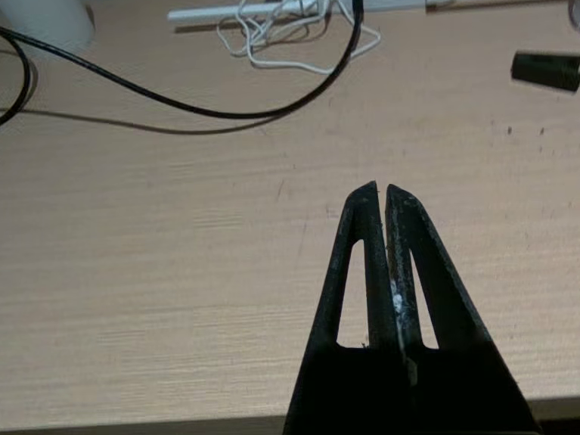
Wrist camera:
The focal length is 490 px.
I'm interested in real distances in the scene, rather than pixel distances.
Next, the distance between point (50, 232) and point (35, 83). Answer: 21.6 centimeters
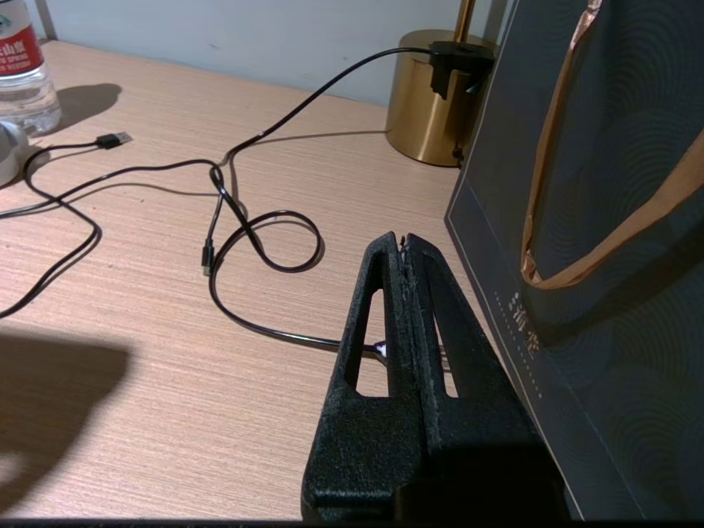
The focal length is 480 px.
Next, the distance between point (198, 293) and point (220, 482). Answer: 14.5 centimeters
